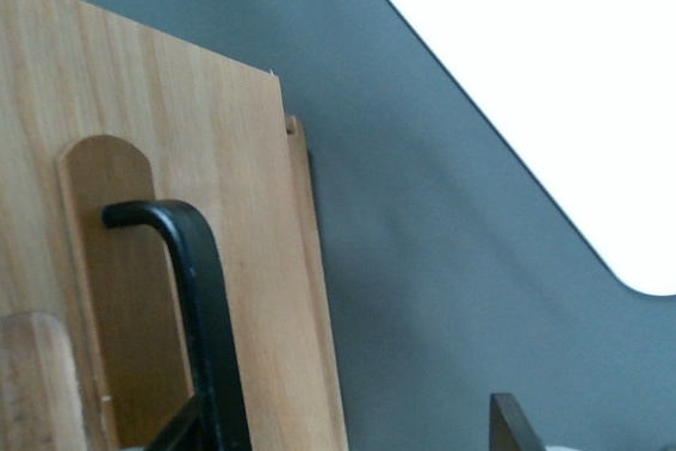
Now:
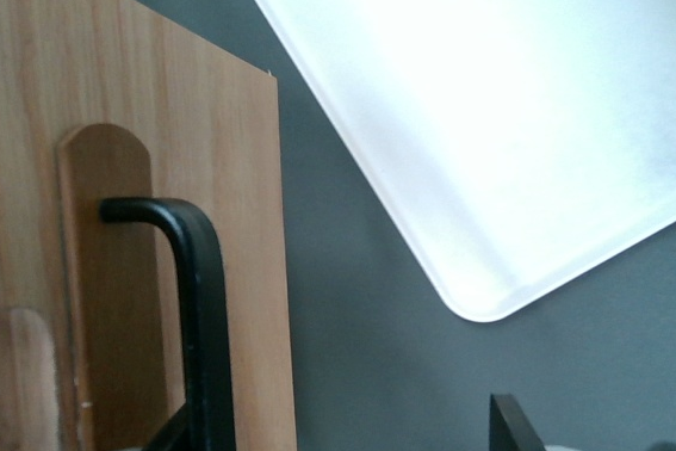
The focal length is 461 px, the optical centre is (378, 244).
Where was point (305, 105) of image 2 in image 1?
[433, 79]
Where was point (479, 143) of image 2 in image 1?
[647, 96]
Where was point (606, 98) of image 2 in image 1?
out of view
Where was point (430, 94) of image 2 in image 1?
[582, 48]
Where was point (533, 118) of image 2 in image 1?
out of view
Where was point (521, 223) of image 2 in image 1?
out of view
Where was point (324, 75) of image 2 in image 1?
[453, 43]
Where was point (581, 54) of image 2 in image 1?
out of view
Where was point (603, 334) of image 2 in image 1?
out of view
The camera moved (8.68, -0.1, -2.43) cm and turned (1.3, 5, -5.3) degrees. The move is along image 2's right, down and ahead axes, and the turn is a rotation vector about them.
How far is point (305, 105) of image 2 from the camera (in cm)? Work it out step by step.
Match in image 1: (433, 79)
Lens distortion: small
Without the rotation = (433, 79) rotated by (-1.3, -5, 5.3) degrees = (407, 96)
Parallax in x = 407 - 305 = 102 px
Pixels from centre = 407 - 378 = 29 px
Depth = (focal length * move right - pixels from centre * move ahead) / parallax = (461 * 8.68 - 29 * (-2.43)) / 102 = (4001.48 - (-70.47)) / 102 = 4071.95 / 102 = 39.9 cm
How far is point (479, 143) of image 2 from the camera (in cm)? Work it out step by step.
Match in image 1: (647, 96)
Lens distortion: small
Without the rotation = (647, 96) rotated by (-1.3, -5, 5.3) degrees = (605, 136)
Parallax in x = 605 - 479 = 126 px
Pixels from centre = 605 - 378 = 227 px
Depth = (focal length * move right - pixels from centre * move ahead) / parallax = (461 * 8.68 - 227 * (-2.43)) / 126 = (4001.48 - (-551.61)) / 126 = 4553.09 / 126 = 36.1 cm
